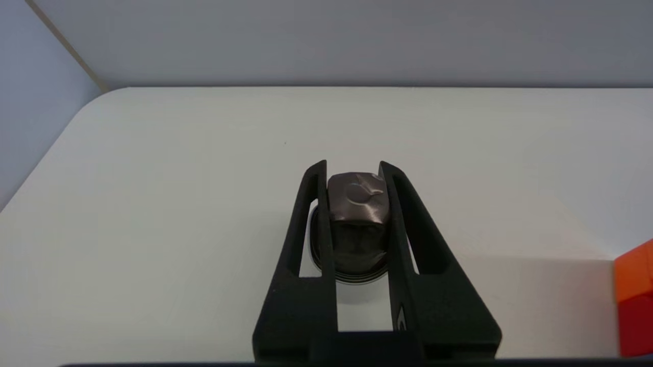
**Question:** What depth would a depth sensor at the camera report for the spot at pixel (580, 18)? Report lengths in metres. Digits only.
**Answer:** 0.159

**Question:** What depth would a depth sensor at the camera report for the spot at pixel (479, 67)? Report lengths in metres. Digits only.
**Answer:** 0.187

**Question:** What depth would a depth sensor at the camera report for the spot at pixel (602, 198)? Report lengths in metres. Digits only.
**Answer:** 0.150

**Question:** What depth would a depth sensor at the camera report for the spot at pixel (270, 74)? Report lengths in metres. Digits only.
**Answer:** 0.207

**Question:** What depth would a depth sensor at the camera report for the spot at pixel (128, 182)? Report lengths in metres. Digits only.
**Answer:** 0.184

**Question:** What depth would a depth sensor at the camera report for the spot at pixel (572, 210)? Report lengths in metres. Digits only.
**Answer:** 0.149

